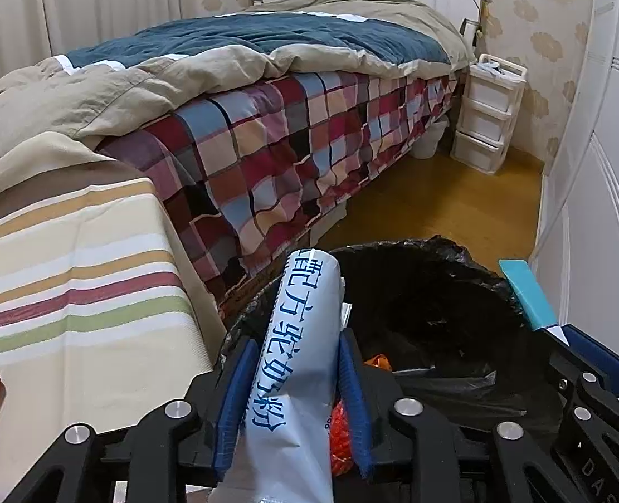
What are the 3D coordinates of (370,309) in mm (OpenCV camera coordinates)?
(60, 58, 333)

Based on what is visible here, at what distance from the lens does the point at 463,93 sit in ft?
4.700

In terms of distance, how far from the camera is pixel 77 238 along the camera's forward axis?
200 mm

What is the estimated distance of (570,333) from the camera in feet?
0.433

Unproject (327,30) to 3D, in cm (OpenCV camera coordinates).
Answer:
(6.4, -68.0, 89.6)

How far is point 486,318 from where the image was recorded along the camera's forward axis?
28.4 centimetres

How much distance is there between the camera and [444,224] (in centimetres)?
124.8

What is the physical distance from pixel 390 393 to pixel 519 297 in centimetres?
11.7

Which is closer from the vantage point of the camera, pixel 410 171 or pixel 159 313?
pixel 159 313

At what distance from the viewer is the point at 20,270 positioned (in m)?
0.176

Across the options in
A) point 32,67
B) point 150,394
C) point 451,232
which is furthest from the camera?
point 451,232

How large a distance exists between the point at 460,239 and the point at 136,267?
1205 mm

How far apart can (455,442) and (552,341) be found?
0.097 meters

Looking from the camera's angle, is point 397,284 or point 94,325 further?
point 397,284

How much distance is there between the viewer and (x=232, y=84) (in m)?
0.472

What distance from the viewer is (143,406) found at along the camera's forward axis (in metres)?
0.122

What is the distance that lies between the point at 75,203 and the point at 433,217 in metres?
1.242

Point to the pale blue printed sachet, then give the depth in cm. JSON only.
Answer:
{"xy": [291, 420], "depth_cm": 8.7}
